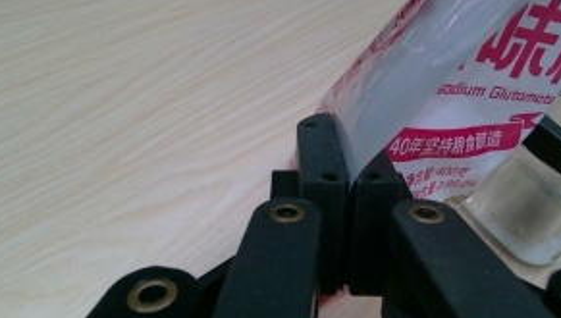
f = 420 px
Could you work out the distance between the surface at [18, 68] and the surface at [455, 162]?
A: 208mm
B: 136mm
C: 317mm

C

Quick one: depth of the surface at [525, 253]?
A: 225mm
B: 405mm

A

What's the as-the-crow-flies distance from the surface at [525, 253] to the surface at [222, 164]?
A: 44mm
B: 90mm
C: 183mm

C

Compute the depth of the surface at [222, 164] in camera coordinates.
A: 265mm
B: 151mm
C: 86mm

A

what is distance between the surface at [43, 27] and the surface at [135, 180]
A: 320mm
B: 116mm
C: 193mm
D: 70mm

C

